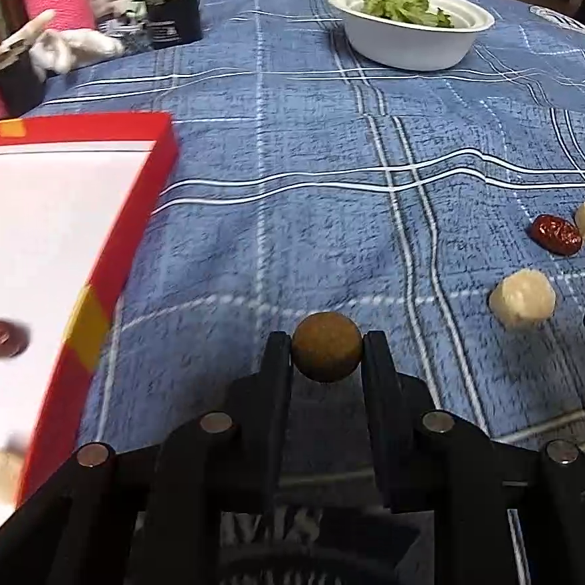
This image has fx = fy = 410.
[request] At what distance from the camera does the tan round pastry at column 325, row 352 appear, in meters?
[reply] 0.109 m
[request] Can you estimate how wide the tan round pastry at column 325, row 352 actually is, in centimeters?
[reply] 2.0 cm
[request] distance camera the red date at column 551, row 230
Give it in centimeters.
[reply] 19.3 cm
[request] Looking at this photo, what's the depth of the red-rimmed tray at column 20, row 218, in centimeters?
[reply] 19.4 cm
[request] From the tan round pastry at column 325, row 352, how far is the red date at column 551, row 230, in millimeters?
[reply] 149 mm
